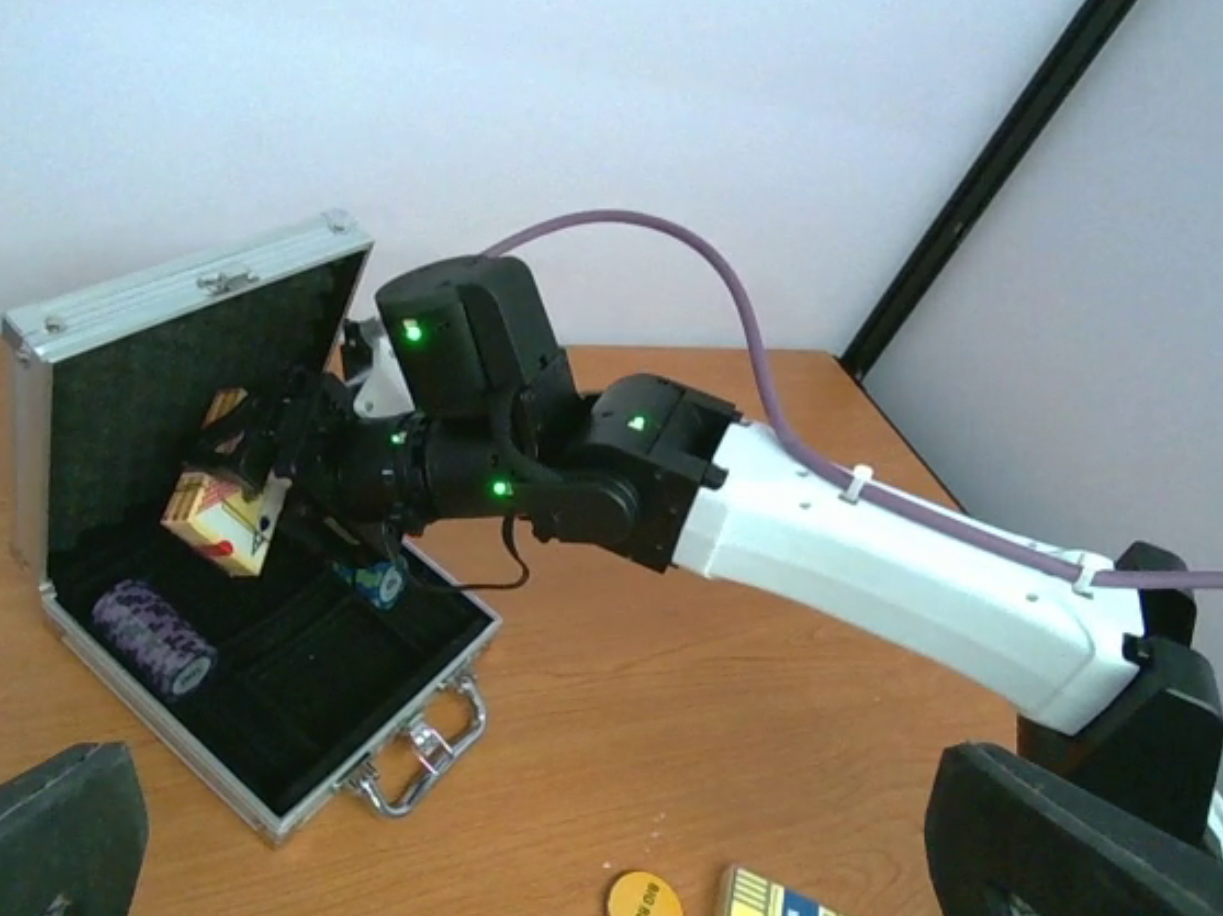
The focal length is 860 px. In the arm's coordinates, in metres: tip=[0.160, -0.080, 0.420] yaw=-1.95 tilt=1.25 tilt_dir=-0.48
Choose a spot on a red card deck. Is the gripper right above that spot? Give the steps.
Red card deck: at (227, 515)
Going straight down, the gripper lands: below the picture
Gap right in the picture ≈ -0.090 m
Gap up in the picture ≈ 0.286 m
Picture right, in the arm's axes = (cos(yaw), sin(yaw)) = (cos(-1.95), sin(-1.95)) = (-0.370, -0.929)
Picture up, in the arm's axes = (-sin(yaw), cos(yaw)) = (0.929, -0.370)
Move = gap right · picture right + gap up · picture up = -0.090 · (-0.370, -0.929) + 0.286 · (0.929, -0.370) = (0.299, -0.022) m
Goal = tip + move = (0.160, -0.080) + (0.299, -0.022) = (0.459, -0.102) m
Distance to move = √(0.299² + (-0.022)²) = 0.300 m
Lined up (within 0.02 m)? 0.300 ≥ 0.02, so no
